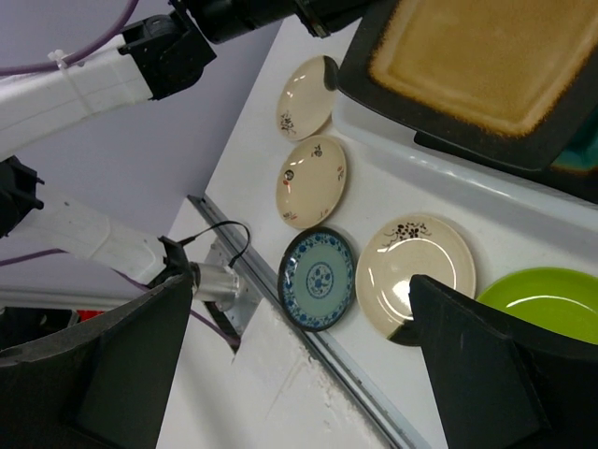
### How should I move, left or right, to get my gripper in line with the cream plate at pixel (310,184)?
The cream plate at pixel (310,184) is positioned to the gripper's right.

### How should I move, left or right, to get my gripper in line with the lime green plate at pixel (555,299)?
The lime green plate at pixel (555,299) is positioned to the gripper's right.

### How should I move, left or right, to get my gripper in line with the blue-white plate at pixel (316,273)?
The blue-white plate at pixel (316,273) is positioned to the gripper's right.

